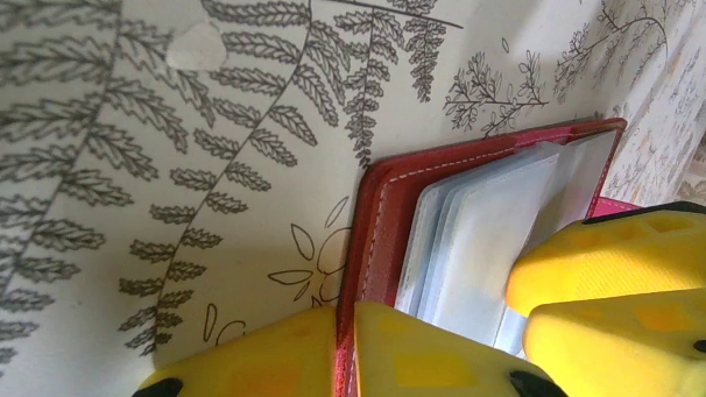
Tell me the distance from the viewpoint to the pockets at (485,242).
11.8 centimetres
alignment move for the pockets at (485,242)?
right: 3.7 centimetres; up: 0.1 centimetres
